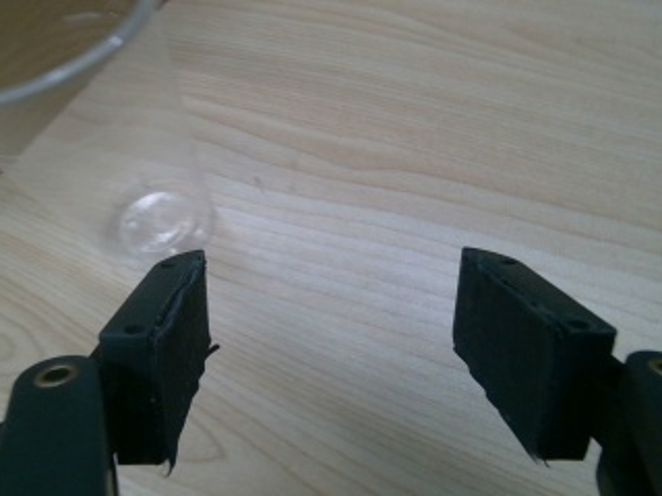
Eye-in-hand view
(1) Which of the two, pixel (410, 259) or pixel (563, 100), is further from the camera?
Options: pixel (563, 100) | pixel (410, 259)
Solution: pixel (563, 100)
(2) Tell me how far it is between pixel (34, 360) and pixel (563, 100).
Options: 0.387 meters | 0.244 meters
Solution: 0.244 meters
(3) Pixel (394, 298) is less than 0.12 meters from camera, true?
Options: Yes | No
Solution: No
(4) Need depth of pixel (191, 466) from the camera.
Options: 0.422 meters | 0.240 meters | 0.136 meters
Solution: 0.136 meters
